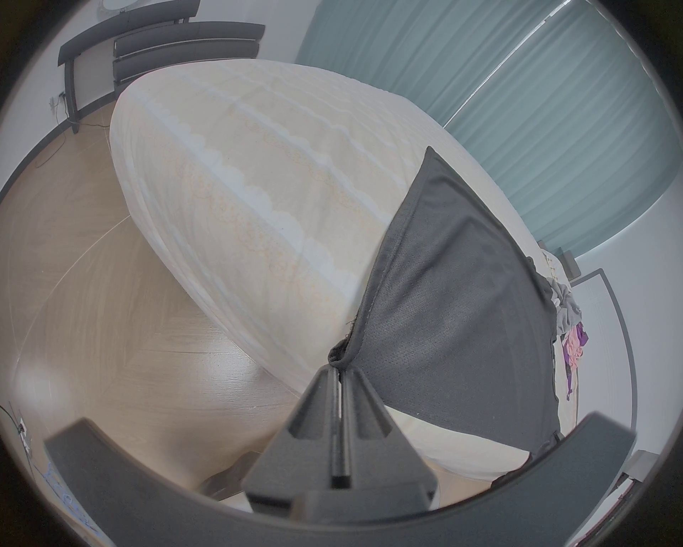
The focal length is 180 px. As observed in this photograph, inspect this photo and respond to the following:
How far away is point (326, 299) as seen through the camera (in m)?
0.111

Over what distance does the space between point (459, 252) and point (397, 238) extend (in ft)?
0.303

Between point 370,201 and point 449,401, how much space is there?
0.182m

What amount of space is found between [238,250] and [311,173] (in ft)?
0.274

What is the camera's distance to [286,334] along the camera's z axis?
0.385 feet

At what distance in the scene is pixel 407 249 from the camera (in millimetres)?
145

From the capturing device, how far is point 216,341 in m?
0.389

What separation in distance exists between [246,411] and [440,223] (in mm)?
551

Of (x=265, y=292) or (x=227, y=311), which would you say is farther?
(x=227, y=311)

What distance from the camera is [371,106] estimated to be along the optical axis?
33.6cm

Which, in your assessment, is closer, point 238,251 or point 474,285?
point 238,251

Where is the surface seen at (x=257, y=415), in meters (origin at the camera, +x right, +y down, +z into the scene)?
(-0.209, 0.353, 0.367)

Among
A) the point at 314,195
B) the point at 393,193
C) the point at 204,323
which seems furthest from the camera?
the point at 204,323

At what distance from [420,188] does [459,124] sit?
5.117 feet

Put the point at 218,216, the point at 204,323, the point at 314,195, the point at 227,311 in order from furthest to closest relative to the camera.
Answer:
1. the point at 204,323
2. the point at 227,311
3. the point at 314,195
4. the point at 218,216

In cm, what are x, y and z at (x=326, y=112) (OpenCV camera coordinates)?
(-2.1, -22.6, 20.6)

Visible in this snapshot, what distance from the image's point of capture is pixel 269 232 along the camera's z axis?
0.108 m

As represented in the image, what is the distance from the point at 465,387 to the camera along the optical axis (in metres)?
0.126

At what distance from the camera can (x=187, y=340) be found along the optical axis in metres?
0.355

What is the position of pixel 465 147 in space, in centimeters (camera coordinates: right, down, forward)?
(99.4, -100.2, 111.2)

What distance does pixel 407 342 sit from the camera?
0.119 metres

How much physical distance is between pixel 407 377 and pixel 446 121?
1.762 metres

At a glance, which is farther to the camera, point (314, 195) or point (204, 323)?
point (204, 323)
